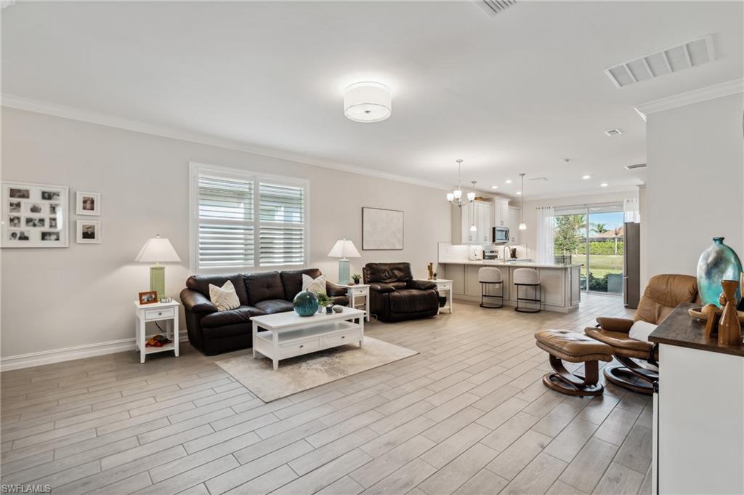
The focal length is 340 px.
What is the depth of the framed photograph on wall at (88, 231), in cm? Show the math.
Endpoints: (75, 231), (100, 231)
True size ≈ 28.3 cm
Apparent size = 100 − 75 = 25 px
Depth = focal length × true size / apparent size = 340 × 28.3 / 25 = 384.9 cm
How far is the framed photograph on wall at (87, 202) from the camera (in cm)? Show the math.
Endpoints: (75, 203), (100, 203)
True size ≈ 28.4 cm
Apparent size = 100 − 75 = 25 px
Depth = focal length × true size / apparent size = 340 × 28.4 / 25 = 386.2 cm
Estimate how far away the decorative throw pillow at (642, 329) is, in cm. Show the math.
Endpoints: (628, 337), (657, 325)
True size ≈ 27.7 cm
Apparent size = √((657 − 628)² + (337 − 325)²) = 31 px
Depth = focal length × true size / apparent size = 340 × 27.7 / 31 = 303.8 cm
